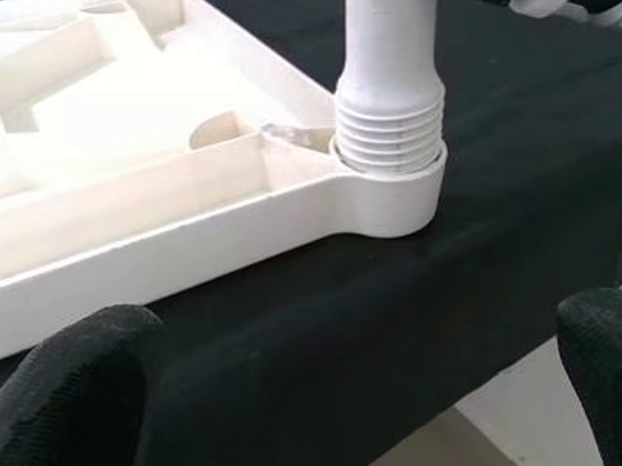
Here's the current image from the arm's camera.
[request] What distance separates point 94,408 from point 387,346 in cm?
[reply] 25.2 cm
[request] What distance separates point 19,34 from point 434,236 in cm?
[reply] 32.7 cm
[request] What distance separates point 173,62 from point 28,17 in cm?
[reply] 11.6 cm
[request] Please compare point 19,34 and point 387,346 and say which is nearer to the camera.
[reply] Point 387,346
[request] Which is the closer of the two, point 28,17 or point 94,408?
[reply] Point 94,408
